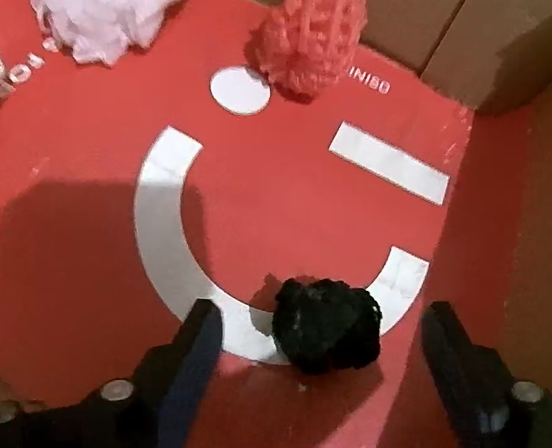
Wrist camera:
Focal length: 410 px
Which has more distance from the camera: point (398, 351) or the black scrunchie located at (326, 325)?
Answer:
point (398, 351)
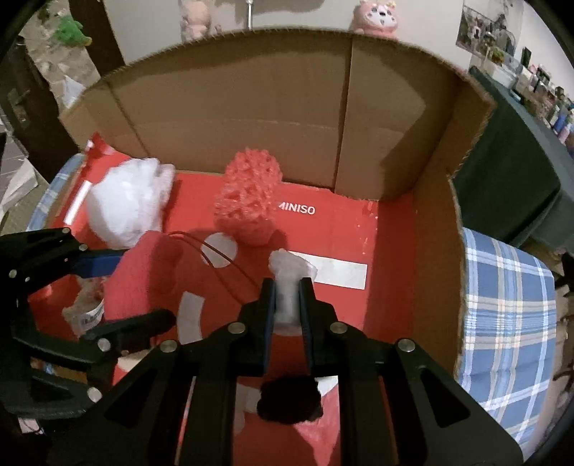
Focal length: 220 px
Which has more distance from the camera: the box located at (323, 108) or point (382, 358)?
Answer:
the box located at (323, 108)
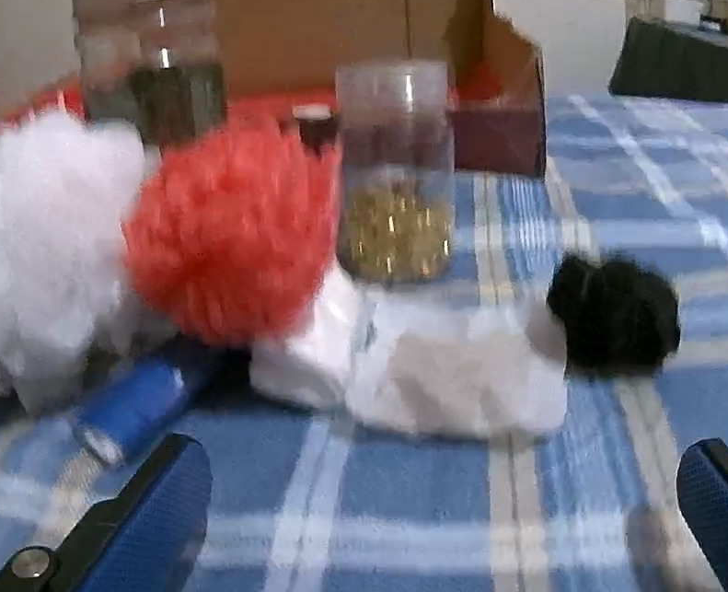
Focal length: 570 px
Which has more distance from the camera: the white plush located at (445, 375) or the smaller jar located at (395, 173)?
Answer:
the smaller jar
